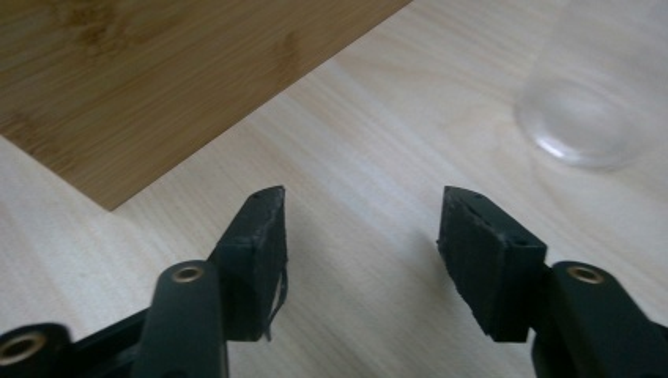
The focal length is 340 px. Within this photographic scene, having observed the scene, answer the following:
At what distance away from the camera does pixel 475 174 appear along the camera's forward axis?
125 mm

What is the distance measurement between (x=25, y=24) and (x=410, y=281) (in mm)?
112

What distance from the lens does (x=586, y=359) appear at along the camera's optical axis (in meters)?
0.047

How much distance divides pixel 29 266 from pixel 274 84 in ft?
0.336

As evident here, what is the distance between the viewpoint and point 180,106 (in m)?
0.109

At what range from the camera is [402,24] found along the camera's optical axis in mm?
165

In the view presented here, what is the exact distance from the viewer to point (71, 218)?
11.4cm

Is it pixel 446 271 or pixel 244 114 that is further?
pixel 244 114

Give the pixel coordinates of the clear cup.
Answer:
(594, 111)

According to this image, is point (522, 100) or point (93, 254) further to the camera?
point (522, 100)

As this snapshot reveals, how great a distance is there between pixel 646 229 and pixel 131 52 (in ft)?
0.542

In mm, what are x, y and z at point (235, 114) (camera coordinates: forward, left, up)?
(131, 37, 28)

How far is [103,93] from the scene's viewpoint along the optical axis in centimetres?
8.9

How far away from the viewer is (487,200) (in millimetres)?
82

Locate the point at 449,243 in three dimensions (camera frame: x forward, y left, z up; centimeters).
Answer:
(8.8, -3.0, -1.4)

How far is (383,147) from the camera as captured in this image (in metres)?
0.130

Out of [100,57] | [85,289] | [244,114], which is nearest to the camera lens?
[100,57]

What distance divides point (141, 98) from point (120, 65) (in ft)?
0.039
